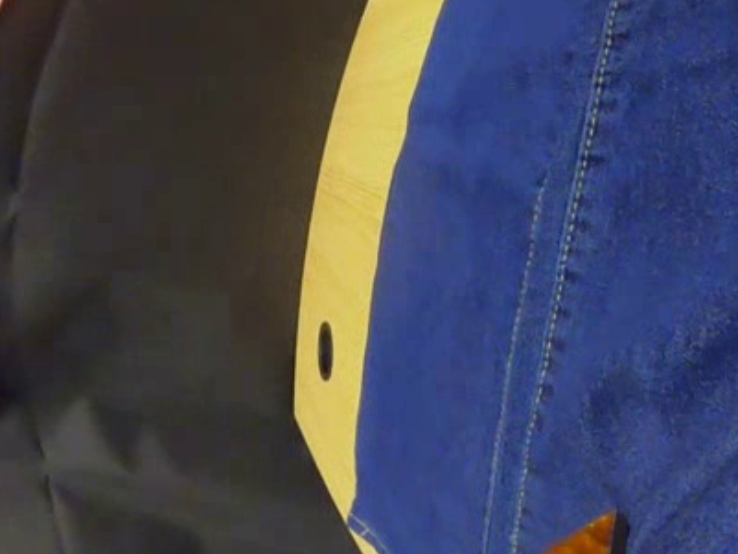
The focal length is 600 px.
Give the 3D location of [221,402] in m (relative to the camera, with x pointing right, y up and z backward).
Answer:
(-0.202, -0.173, -0.738)

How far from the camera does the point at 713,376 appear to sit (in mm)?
128

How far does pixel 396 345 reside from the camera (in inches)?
14.27

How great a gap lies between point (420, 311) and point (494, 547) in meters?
0.147

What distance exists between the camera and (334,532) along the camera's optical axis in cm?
77.2

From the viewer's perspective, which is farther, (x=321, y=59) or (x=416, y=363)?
(x=321, y=59)

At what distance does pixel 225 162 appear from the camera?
0.684 m

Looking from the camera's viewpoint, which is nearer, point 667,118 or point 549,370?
point 667,118

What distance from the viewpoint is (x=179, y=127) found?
645 mm

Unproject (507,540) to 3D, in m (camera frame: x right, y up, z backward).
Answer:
(0.051, -0.132, -0.234)

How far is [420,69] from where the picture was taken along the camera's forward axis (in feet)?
1.229

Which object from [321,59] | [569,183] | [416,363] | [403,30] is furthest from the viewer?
[321,59]

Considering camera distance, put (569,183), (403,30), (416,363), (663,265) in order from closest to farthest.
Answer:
(663,265) → (569,183) → (416,363) → (403,30)

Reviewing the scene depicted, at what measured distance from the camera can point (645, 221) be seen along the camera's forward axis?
15.9 cm

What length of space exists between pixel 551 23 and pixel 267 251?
1.814 ft

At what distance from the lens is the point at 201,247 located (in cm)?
70.0

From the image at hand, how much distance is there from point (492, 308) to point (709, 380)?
12.4 cm

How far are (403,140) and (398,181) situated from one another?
0.105ft

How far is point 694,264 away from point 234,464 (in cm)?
72.4

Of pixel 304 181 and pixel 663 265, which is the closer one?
pixel 663 265

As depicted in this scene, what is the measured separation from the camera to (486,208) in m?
0.260

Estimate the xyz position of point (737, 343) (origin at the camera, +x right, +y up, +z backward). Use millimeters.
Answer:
(88, -19, -121)

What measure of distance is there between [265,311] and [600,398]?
0.610 metres
